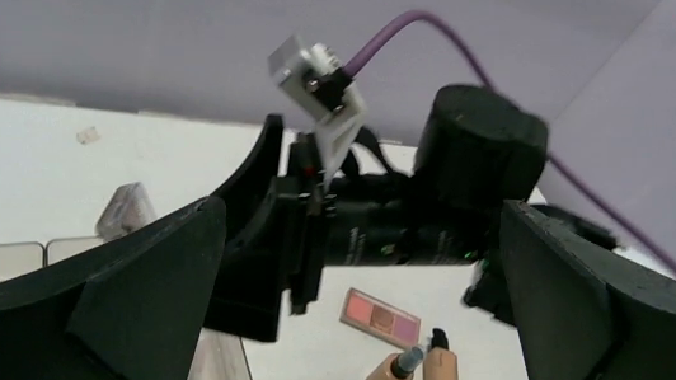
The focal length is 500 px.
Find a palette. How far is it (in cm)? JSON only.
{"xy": [366, 313], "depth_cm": 63.1}
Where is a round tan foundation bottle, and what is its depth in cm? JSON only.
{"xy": [392, 375], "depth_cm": 52.9}
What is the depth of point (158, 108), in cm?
73.0
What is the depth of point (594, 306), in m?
0.083
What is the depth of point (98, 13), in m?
0.602
